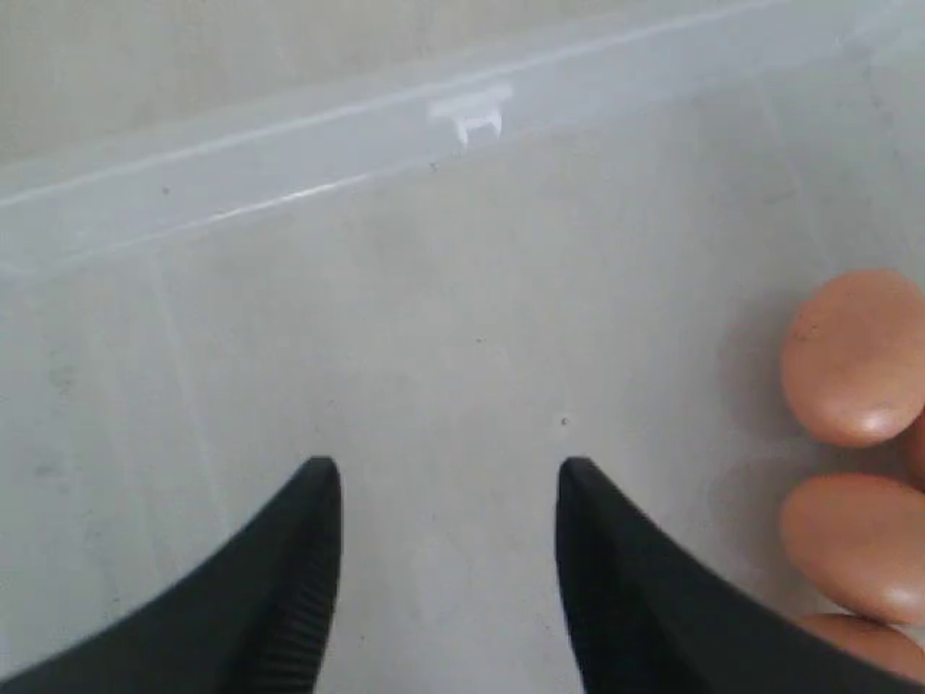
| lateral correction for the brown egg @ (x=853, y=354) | Right 11.5 centimeters |
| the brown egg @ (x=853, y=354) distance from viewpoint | 20.8 centimeters |
